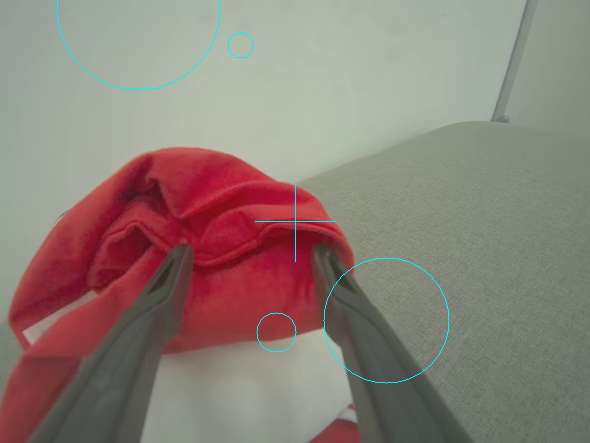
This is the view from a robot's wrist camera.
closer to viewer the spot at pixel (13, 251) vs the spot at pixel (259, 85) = spot at pixel (13, 251)
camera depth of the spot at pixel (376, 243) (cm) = 29.4
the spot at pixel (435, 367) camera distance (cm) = 19.1
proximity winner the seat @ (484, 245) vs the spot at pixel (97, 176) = seat @ (484, 245)
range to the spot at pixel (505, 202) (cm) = 33.9
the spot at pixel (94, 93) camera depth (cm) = 30.9
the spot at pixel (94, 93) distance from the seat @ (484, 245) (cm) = 41.9
